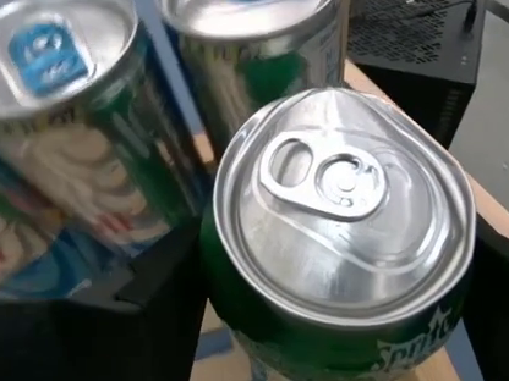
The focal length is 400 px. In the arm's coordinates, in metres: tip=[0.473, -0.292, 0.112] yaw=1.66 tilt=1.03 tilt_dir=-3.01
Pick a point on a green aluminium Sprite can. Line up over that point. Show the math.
Green aluminium Sprite can: at (343, 253)
Spot straight below the gripper: (332, 235)
Offset right in the image ≈ 0.000 m
Offset up in the image ≈ -0.018 m
Image right, in the arm's axes = (cos(yaw), sin(yaw)) = (cos(1.66), sin(1.66)) = (-0.089, 0.996)
Image up, in the arm's axes = (-sin(yaw), cos(yaw)) = (-0.996, -0.089)
Move = offset right × image right + offset up × image up = 0.000 × (-0.089, 0.996) + (-0.018) × (-0.996, -0.089) = (0.018, 0.002) m
Goal = tip + move = (0.473, -0.292) + (0.018, 0.002) = (0.491, -0.290) m
Distance to move = √(0.018² + 0.002²) = 0.018 m
Already lined up (within 0.02 m)? 0.018 < 0.02, so yes
